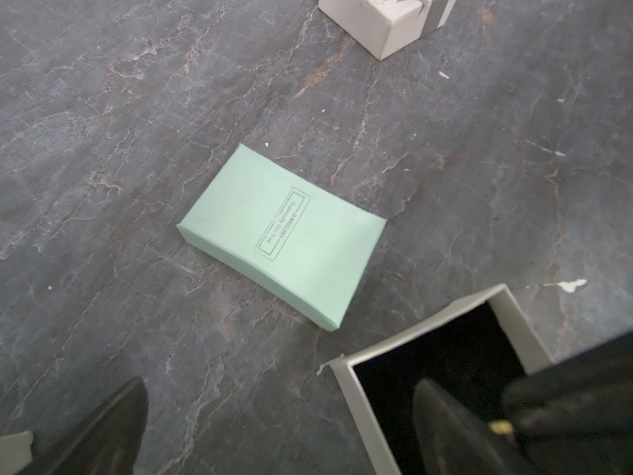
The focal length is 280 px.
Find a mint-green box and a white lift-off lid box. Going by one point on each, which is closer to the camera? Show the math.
Mint-green box: pixel (297, 239), depth ≈ 12.1 cm
White lift-off lid box: pixel (376, 9), depth ≈ 19.3 cm
Comparison: 12.1 < 19.3
Closer to the camera: mint-green box
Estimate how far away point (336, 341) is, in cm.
13.3
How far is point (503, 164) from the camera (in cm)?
17.6
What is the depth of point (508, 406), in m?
0.072
